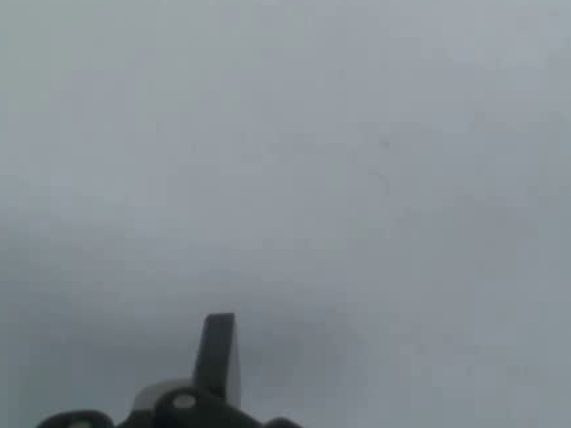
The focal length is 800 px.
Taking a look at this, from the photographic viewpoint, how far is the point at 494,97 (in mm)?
276

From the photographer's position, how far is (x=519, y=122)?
278 mm

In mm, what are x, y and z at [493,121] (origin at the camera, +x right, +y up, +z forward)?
(71, 32, 277)

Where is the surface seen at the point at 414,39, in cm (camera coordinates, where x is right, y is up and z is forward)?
(4.3, 5.9, 27.0)

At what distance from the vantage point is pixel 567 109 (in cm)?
27.8

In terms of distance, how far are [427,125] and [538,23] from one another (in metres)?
0.05

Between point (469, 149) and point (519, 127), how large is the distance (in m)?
0.02

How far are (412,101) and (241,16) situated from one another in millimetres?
64

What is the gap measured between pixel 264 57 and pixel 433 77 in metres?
0.06

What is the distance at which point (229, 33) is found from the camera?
0.26 m

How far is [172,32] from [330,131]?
0.06 metres

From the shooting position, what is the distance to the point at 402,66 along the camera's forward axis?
271mm

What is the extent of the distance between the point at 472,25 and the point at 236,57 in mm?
80

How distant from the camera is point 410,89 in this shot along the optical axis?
0.27 meters

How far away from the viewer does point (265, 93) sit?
0.27 metres

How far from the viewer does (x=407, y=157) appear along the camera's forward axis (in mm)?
276

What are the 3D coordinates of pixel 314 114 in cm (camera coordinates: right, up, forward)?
(1.0, 3.4, 27.0)

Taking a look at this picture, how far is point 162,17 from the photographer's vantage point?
260 mm
